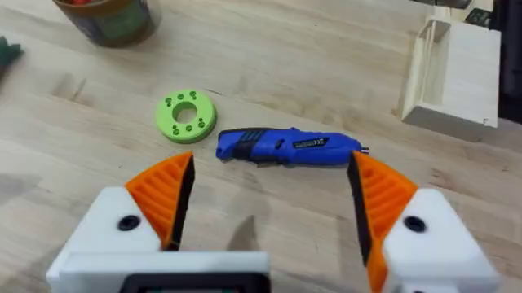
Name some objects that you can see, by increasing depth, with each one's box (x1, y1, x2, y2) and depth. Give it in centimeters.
- blue electric screwdriver: [216, 128, 368, 166], 41.0 cm
- white wooden box: [399, 15, 501, 141], 44.0 cm
- green plastic ring: [156, 90, 217, 143], 45.8 cm
- brown jar: [53, 0, 153, 47], 46.9 cm
- dark green object: [465, 8, 492, 28], 50.6 cm

